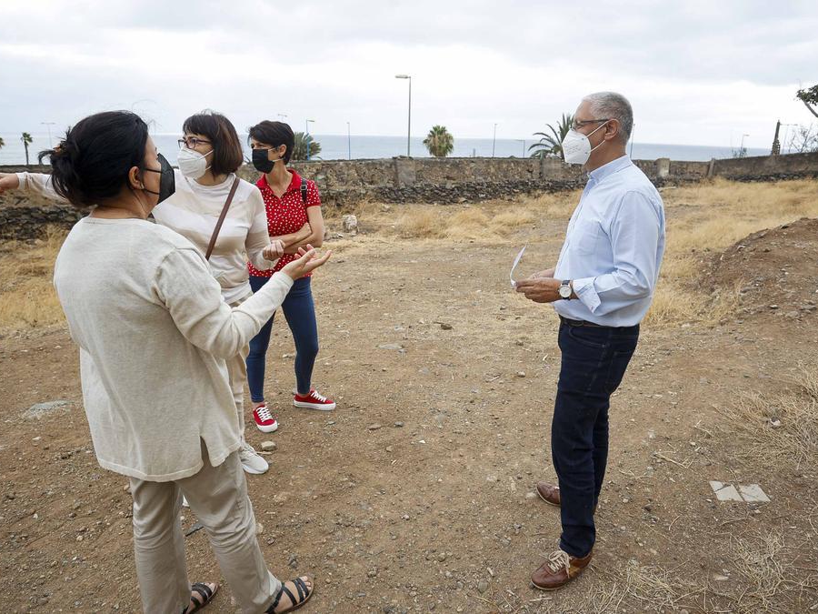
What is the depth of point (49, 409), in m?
3.789
